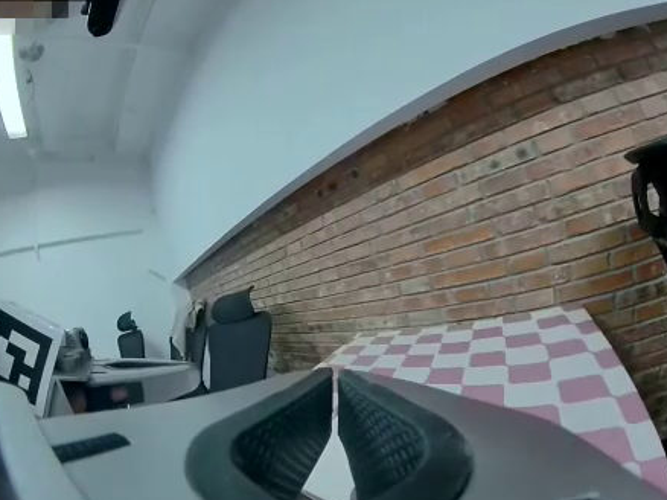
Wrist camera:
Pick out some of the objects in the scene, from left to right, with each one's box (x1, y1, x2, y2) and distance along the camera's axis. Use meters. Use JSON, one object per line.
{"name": "black office chair", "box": [117, 311, 145, 358], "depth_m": 1.655}
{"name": "black office chair", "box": [177, 306, 209, 401], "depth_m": 1.437}
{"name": "black office chair", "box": [209, 287, 273, 392], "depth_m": 1.072}

